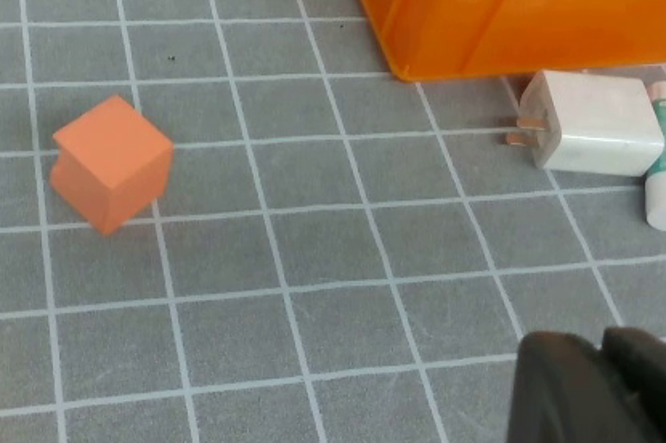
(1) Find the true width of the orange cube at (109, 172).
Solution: roughly 0.049 meters
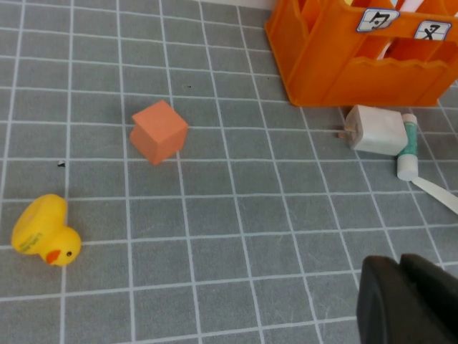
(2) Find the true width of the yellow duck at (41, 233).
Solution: roughly 0.046 meters
